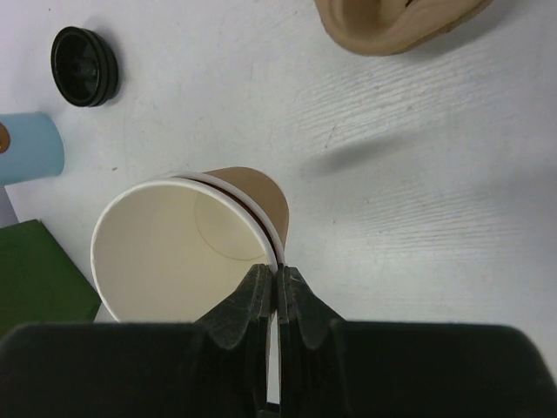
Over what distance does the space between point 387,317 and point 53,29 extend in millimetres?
552

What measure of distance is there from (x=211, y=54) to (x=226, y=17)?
0.121 feet

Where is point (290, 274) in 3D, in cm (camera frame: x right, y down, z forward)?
(0.5, 2.2, 11.5)

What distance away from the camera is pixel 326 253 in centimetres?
33.1

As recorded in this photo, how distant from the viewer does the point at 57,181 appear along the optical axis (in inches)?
22.55

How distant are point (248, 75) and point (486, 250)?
0.25 m

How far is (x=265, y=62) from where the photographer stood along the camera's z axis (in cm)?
30.9

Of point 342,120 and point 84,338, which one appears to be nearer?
point 84,338

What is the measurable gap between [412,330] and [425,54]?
258 mm

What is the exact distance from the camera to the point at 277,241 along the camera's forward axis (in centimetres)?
14.1

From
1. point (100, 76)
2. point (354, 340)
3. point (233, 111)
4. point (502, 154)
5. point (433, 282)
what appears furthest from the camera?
point (100, 76)

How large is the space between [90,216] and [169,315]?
0.44 meters

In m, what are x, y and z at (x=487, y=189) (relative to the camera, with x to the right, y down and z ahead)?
(0.151, -0.013, 0.243)

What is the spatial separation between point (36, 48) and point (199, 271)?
1.649ft

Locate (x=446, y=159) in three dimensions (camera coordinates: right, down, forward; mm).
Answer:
(126, -36, 252)

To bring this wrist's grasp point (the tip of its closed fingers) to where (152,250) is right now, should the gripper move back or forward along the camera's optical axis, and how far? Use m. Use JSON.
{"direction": "forward", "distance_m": 0.033}

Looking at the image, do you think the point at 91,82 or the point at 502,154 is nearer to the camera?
the point at 502,154

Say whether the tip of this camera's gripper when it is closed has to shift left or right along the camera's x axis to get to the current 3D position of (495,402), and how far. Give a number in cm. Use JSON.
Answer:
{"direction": "right", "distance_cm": 2.1}

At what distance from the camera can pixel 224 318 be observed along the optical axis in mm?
79

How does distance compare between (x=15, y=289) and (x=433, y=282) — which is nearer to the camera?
(x=433, y=282)

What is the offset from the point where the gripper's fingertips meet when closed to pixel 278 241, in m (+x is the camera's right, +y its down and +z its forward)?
(0.003, -0.005, -0.007)

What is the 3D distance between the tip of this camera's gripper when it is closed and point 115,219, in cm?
7.2

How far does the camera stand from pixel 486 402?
0.03 metres

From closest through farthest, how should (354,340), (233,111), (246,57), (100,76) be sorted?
(354,340) < (246,57) < (233,111) < (100,76)

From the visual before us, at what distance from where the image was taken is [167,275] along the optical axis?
0.614 feet

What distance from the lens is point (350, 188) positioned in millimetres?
299

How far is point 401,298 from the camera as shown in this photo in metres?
0.30
